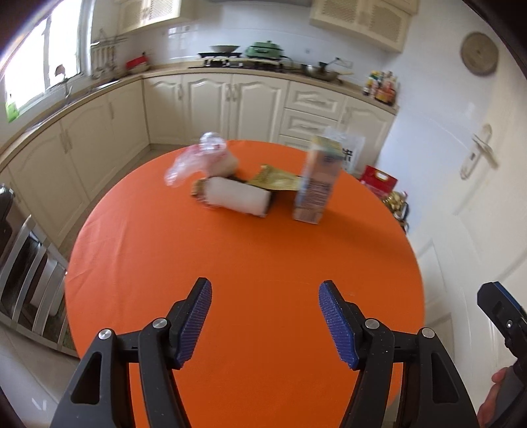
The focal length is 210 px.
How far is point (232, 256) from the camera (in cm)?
30.6
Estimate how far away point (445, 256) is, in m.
0.583
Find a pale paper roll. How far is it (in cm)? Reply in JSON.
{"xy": [222, 192], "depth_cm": 33.3}
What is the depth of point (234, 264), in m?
0.299
